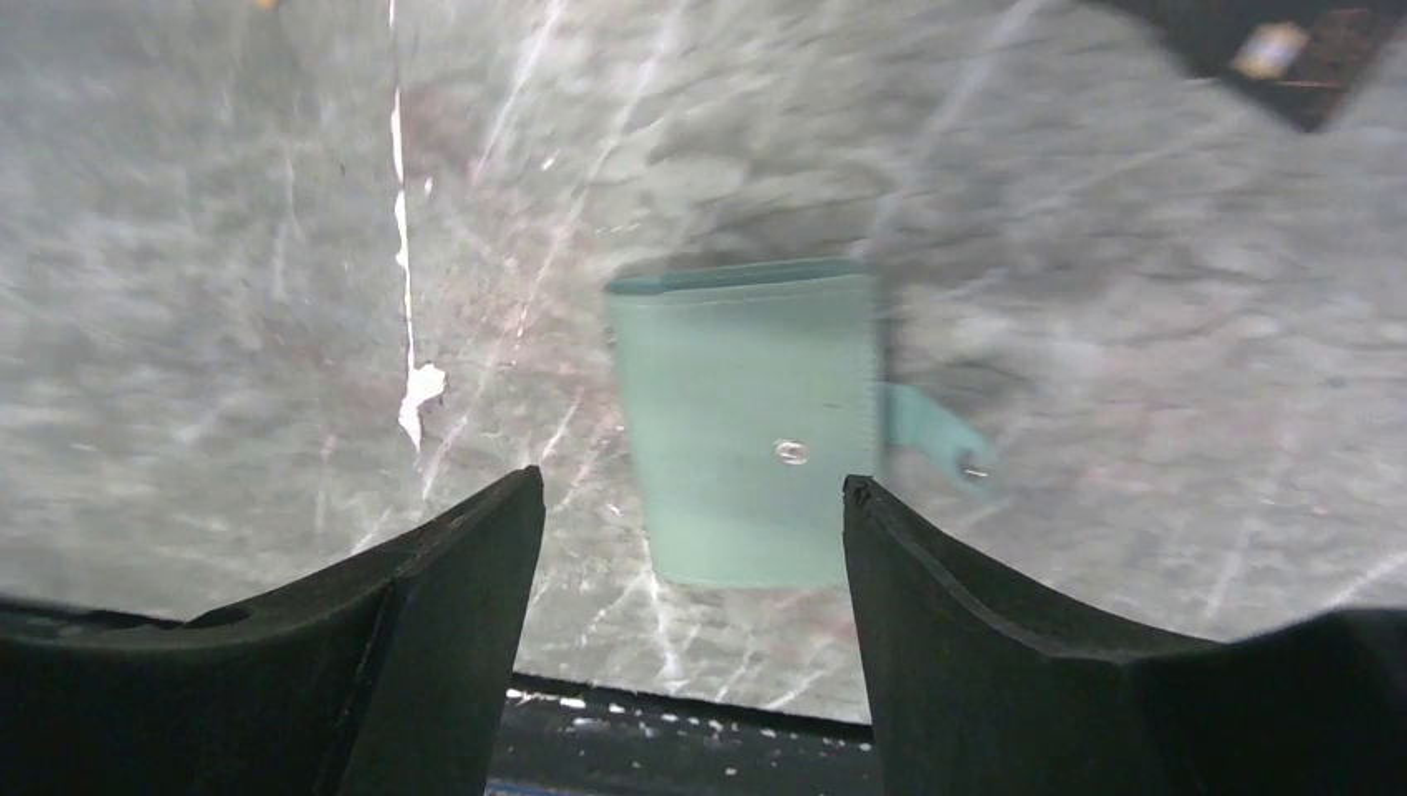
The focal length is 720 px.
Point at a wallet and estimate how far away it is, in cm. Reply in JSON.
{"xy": [764, 407], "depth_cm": 21.1}
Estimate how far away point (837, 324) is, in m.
0.199
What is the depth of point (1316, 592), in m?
0.253
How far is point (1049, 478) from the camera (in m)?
0.239
